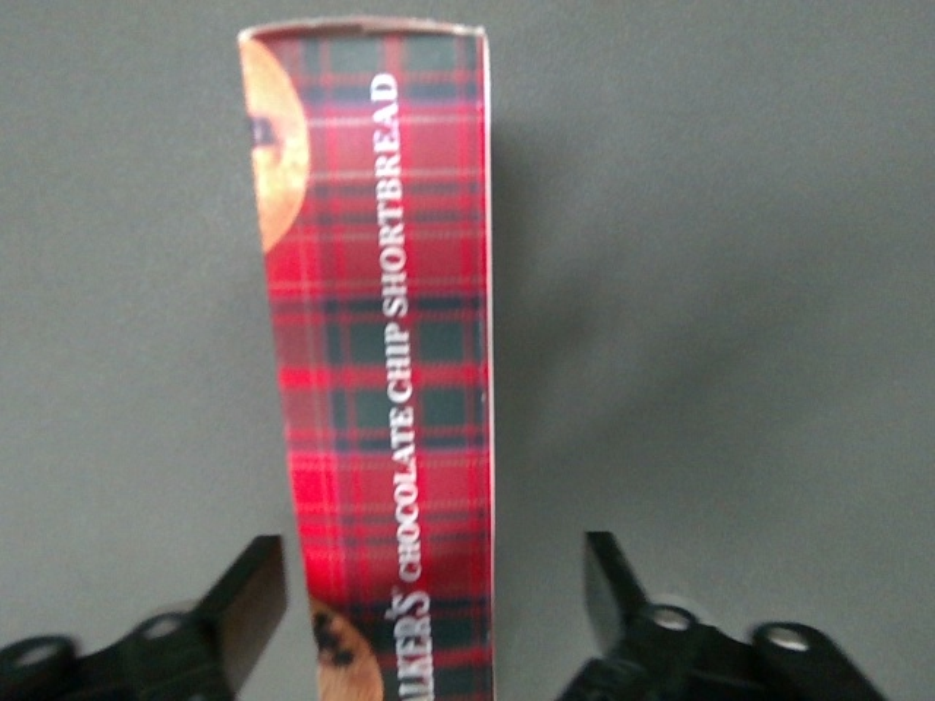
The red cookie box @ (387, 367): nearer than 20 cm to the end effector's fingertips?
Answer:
yes
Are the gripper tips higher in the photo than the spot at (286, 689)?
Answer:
yes
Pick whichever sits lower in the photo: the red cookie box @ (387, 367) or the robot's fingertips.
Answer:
the robot's fingertips
